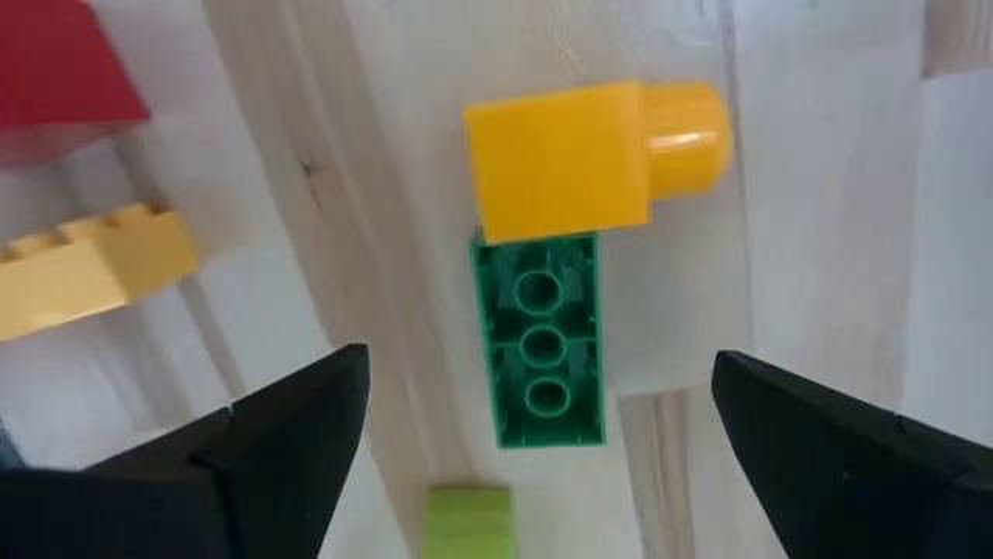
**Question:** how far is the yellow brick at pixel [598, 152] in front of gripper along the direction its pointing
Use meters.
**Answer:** 0.016 meters

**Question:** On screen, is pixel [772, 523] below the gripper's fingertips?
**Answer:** Yes

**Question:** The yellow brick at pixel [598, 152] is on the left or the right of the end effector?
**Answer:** Right

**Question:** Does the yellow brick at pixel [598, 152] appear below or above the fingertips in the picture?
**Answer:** Above

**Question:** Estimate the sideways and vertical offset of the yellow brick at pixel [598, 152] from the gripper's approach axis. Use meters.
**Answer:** Right 0.011 meters and up 0.043 meters

